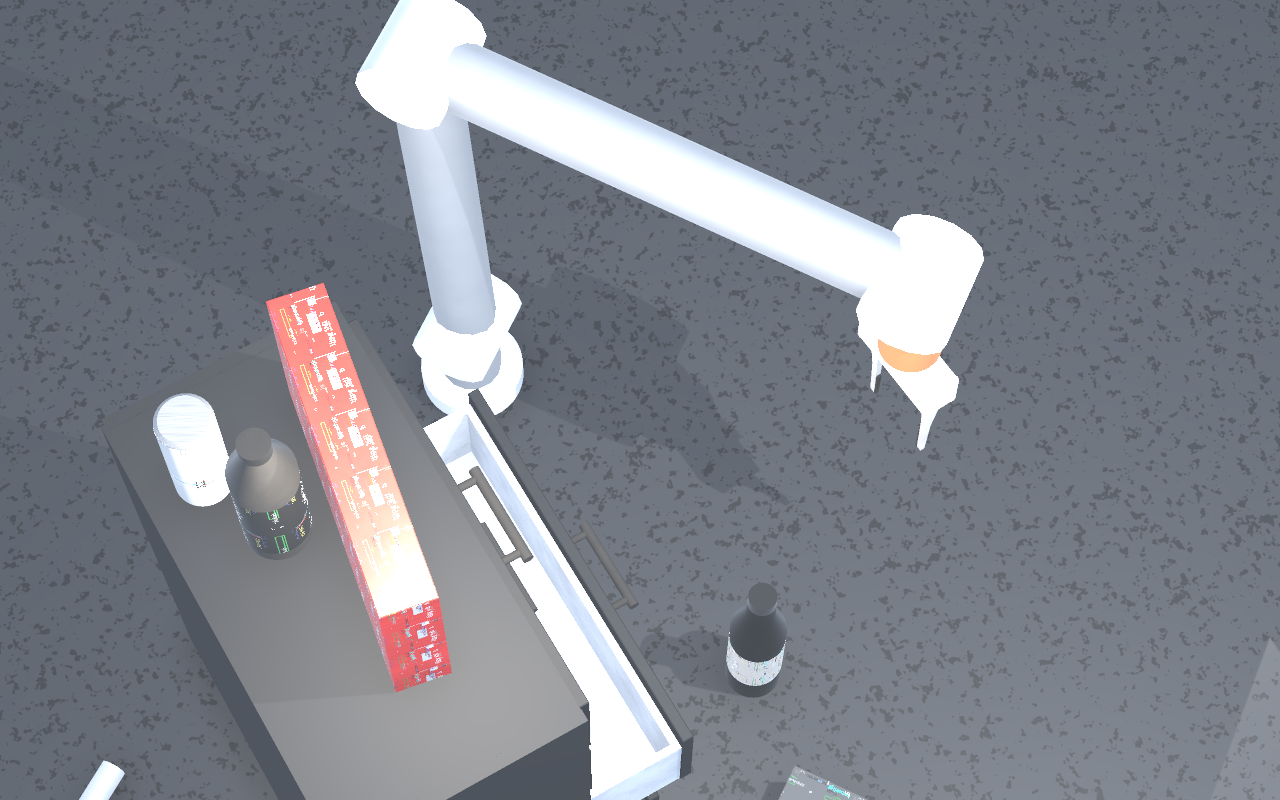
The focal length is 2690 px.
[INFO] closest between the bottle at x=756, y=643 and the box at x=360, y=488: The box
[INFO] the can at x=192, y=448 depth estimate: 7.5 feet
[INFO] distance from camera to point x=37, y=74: 10.7 feet
